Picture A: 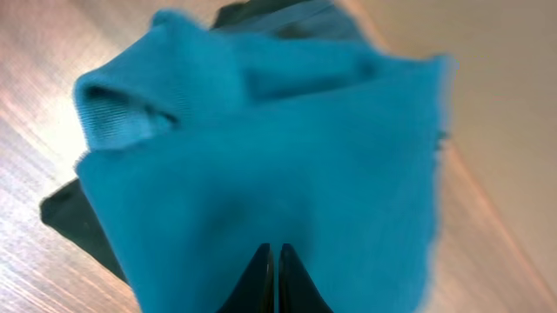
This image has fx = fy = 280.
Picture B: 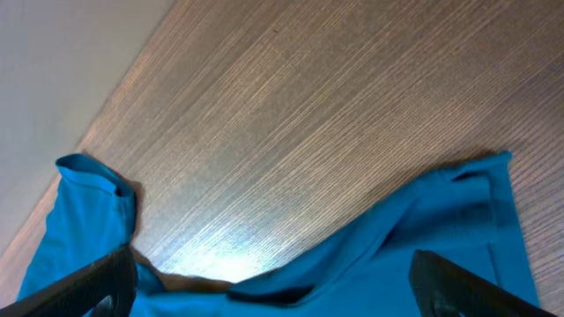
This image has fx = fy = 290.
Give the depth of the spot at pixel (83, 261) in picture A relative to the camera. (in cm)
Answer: roughly 24.7 cm
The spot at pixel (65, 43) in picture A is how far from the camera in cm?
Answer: roughly 25.0 cm
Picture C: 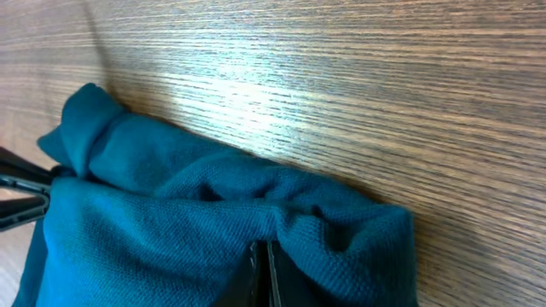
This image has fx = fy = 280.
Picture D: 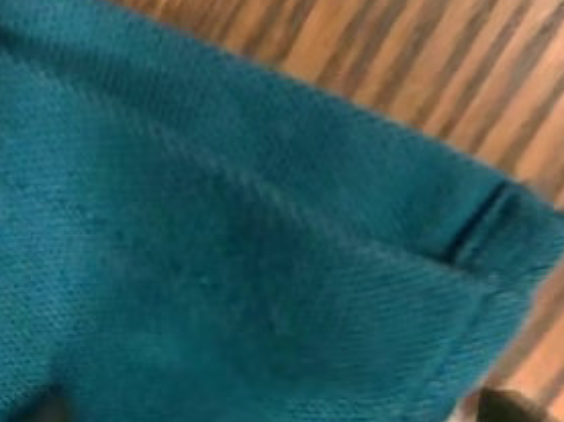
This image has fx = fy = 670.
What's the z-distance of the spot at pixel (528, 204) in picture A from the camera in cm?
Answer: roughly 39.6 cm
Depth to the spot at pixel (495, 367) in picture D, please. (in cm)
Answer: roughly 9.9 cm
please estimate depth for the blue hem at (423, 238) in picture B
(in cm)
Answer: roughly 21.8 cm
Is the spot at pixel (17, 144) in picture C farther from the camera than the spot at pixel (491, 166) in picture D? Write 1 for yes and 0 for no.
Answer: 1
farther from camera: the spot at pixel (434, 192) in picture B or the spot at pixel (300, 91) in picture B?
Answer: the spot at pixel (300, 91) in picture B
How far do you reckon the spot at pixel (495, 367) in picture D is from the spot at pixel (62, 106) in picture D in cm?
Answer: roughly 7.2 cm
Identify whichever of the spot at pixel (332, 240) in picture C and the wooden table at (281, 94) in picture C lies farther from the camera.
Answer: the wooden table at (281, 94) in picture C
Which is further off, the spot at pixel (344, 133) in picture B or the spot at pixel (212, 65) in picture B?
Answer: the spot at pixel (212, 65) in picture B
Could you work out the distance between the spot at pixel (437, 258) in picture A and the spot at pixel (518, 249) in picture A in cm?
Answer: roughly 18.6 cm
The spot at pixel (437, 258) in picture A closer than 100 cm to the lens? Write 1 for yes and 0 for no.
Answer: 1
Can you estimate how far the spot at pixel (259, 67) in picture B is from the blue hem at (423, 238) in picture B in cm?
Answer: roughly 21.6 cm
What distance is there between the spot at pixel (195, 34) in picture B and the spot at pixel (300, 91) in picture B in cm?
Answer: roughly 15.7 cm
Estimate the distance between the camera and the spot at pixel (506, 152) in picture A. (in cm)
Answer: roughly 36.3 cm
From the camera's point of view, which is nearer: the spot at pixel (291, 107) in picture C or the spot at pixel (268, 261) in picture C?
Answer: the spot at pixel (268, 261) in picture C
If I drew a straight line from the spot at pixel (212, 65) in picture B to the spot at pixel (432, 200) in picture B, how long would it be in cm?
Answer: roughly 25.7 cm
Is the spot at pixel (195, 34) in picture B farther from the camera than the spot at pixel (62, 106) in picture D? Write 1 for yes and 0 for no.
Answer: 1
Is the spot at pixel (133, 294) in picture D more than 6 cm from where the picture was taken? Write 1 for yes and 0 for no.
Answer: 1
